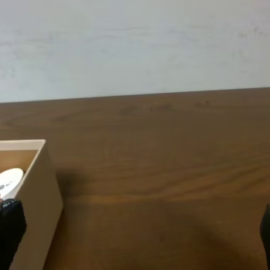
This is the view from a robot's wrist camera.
depth of the container at pixel x=35, y=208 ... 23.5cm
the container at pixel x=35, y=208 left/right of gripper ... left
